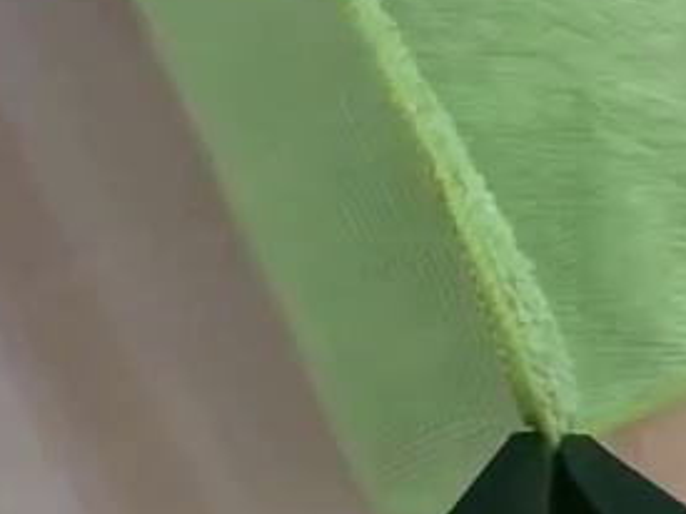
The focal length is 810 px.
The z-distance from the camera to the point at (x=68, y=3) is 19.0 centimetres.
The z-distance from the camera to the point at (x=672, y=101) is 15.4 centimetres.
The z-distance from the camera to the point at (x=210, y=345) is 18.0 centimetres.
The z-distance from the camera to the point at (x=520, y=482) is 8.3 centimetres.
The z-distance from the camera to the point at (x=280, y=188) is 17.7 centimetres.
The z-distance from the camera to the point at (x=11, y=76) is 19.3 centimetres.
